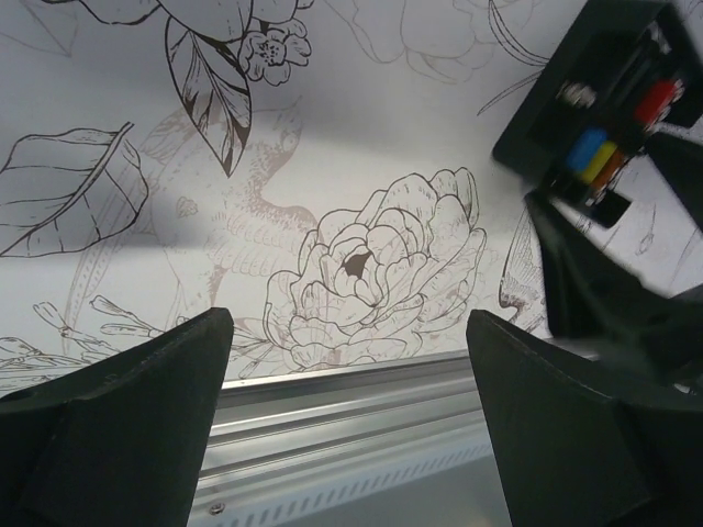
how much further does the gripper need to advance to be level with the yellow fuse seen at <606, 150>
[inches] 3.5 in
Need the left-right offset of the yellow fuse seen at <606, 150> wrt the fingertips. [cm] right by 12.8 cm
